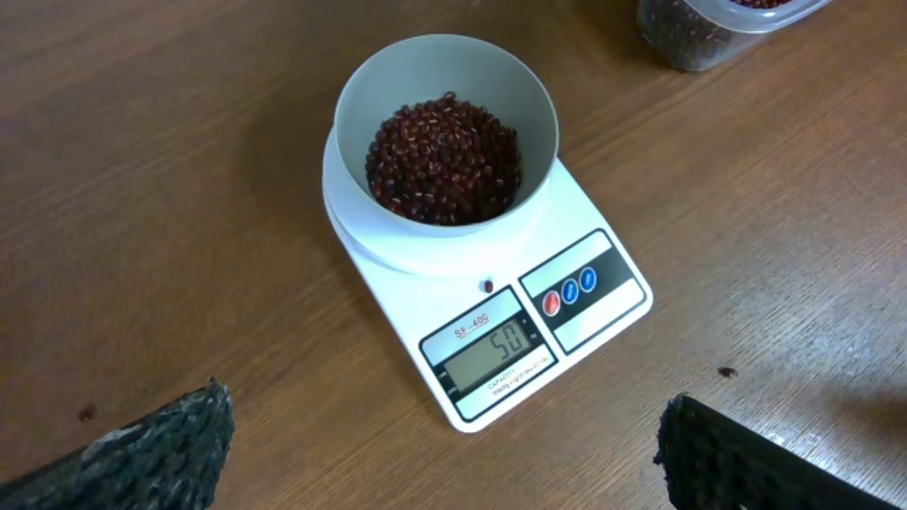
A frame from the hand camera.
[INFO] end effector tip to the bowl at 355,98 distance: 208 mm
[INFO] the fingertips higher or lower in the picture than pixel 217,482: Higher
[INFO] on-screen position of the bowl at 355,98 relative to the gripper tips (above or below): Above
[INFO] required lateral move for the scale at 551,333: Right
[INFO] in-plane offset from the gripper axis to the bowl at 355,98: Left 55 mm, up 38 mm
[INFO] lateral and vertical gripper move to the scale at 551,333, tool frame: Right 61 mm, down 95 mm
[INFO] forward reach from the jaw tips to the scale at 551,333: 163 mm
